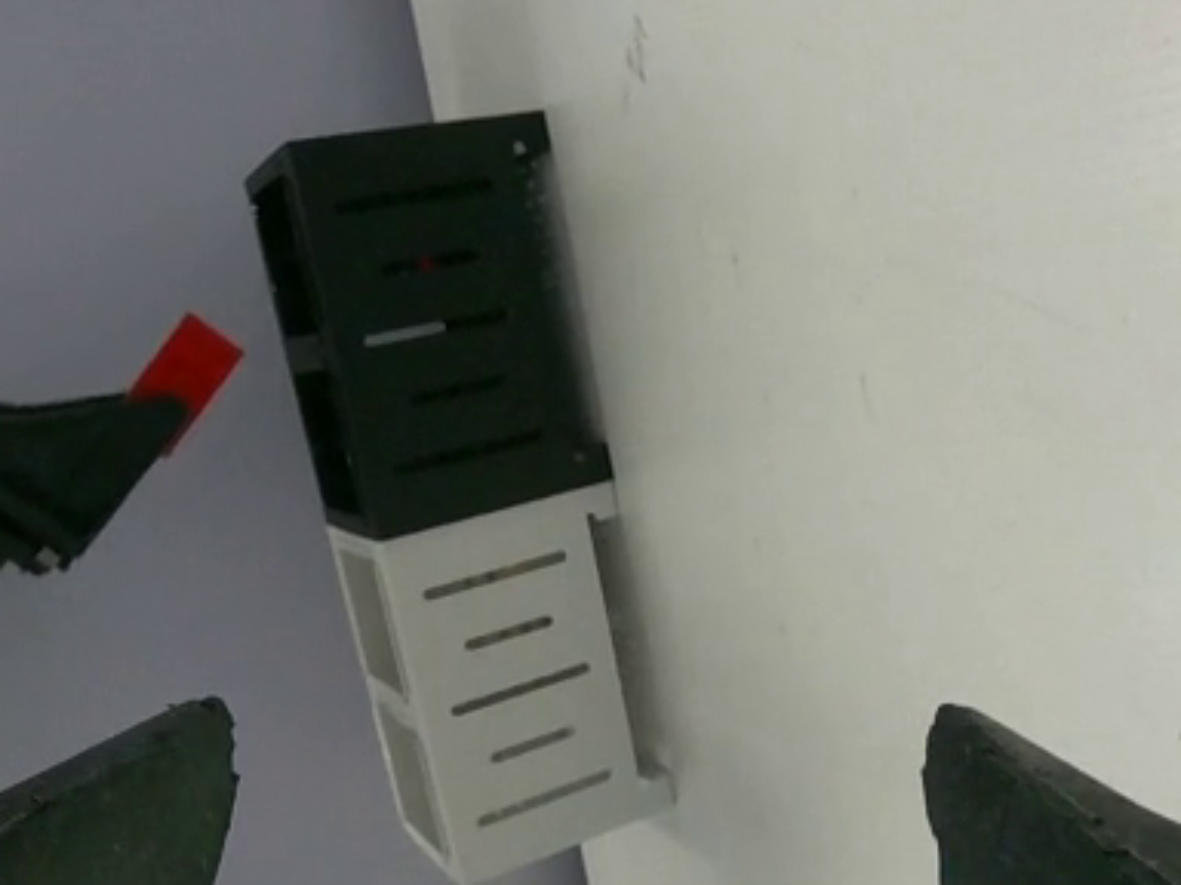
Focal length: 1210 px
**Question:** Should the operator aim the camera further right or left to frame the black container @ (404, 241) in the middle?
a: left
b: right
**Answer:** a

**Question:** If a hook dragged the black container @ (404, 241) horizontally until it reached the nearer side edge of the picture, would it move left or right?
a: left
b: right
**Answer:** a

